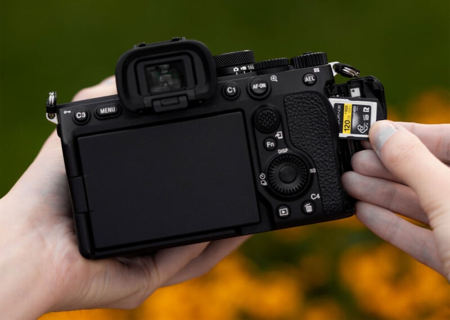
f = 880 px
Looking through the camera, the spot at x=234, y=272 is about 19.6 in away.
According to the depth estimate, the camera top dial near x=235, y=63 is 15.8 in from the camera.
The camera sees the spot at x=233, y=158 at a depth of 15.3 in.
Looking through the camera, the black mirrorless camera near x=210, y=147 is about 15.2 in away.
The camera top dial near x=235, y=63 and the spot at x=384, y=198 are 3.7 in apart.
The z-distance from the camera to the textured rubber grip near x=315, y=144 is 15.5 in.
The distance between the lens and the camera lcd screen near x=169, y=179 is 15.2 in.
